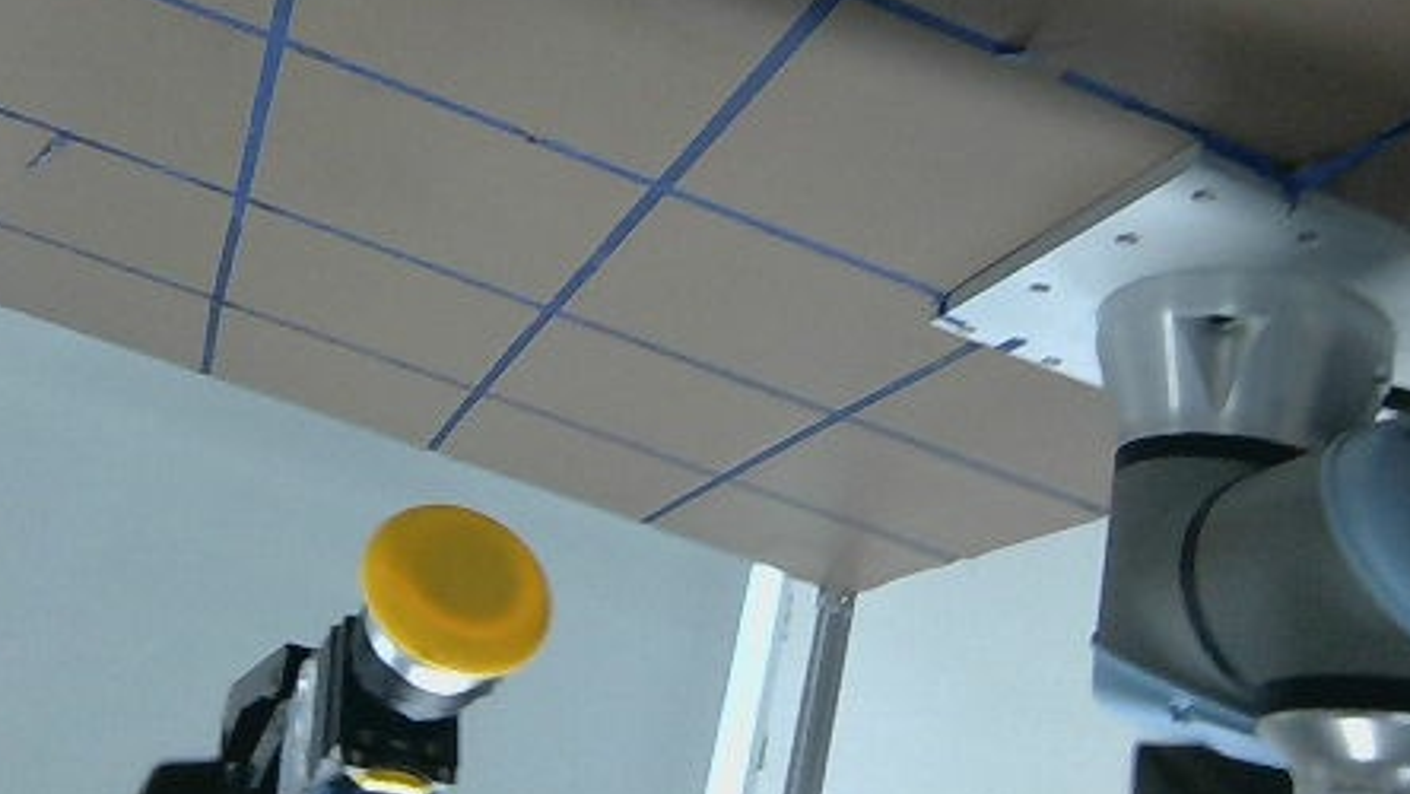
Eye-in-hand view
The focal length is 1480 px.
Question: I'm curious how wide the cap is. Measure in cm. Number only.
Answer: 4

Question: What's the distance to the cap from the camera position in cm? Number only.
Answer: 33

